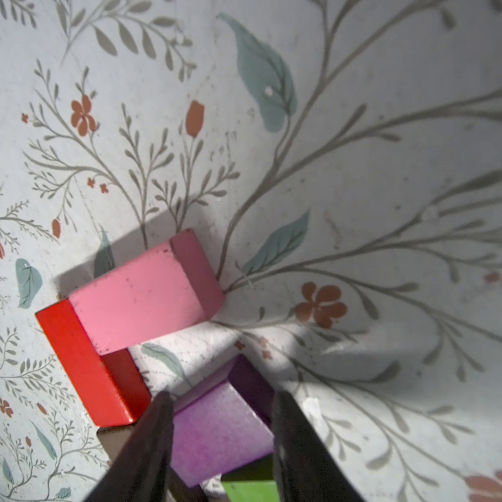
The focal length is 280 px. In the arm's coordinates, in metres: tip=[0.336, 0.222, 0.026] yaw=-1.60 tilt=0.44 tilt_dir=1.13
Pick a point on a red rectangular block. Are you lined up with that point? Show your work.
Red rectangular block: pixel (84, 361)
Spot straight below the gripper: (233, 397)
Offset right in the picture ≈ -0.072 m
Offset up in the picture ≈ -0.008 m, ignoring height (the point only appears above the landing spot because of the viewpoint)
Picture right, in the arm's axes = (cos(yaw), sin(yaw)) = (cos(-1.60), sin(-1.60)) = (-0.029, -1.000)
Picture up, in the arm's axes = (-sin(yaw), cos(yaw)) = (1.000, -0.029)
Move = offset right * picture right + offset up * picture up = -0.072 * (-0.029, -1.000) + (-0.008) * (1.000, -0.029) = (-0.006, 0.072) m
Target = tip + move = (0.336, 0.222) + (-0.006, 0.072) = (0.330, 0.294) m
Length of the move = sqrt((-0.006)^2 + 0.072^2) = 0.072 m
Lined up (within 0.02 m)? 0.072 >= 0.02, so no
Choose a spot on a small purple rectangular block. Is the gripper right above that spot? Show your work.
Small purple rectangular block: pixel (219, 439)
Spot straight below the gripper: (233, 397)
Offset right in the picture ≈ -0.005 m
Offset up in the picture ≈ -0.021 m
Picture right, in the arm's axes = (cos(yaw), sin(yaw)) = (cos(-1.60), sin(-1.60)) = (-0.029, -1.000)
Picture up, in the arm's axes = (-sin(yaw), cos(yaw)) = (1.000, -0.029)
Move = offset right * picture right + offset up * picture up = -0.005 * (-0.029, -1.000) + (-0.021) * (1.000, -0.029) = (-0.021, 0.006) m
Target = tip + move = (0.336, 0.222) + (-0.021, 0.006) = (0.315, 0.228) m
Length of the move = sqrt((-0.021)^2 + 0.006^2) = 0.022 m
Lined up (within 0.02 m)? 0.022 >= 0.02, so no
